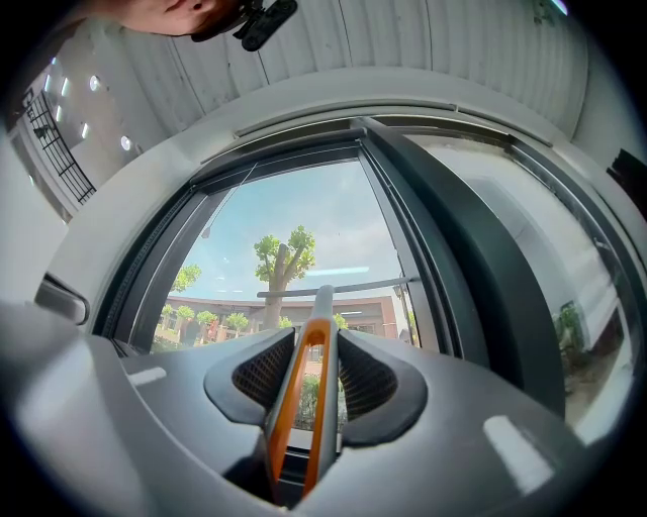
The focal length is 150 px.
Would the spot at column 455, row 246 be more than 300 mm from the camera in this shot? (yes/no)

no

Would the spot at column 199, row 351 be more than 100 mm from the camera in this shot? (yes/no)

no

Would the spot at column 400, row 140 be more than 200 mm from the camera in this shot? (yes/no)

yes

Would the spot at column 295, row 152 be more than 300 mm from the camera in this shot? (yes/no)

yes

Would the spot at column 372, row 222 be more than 610 mm from the camera in this shot? (yes/no)

no

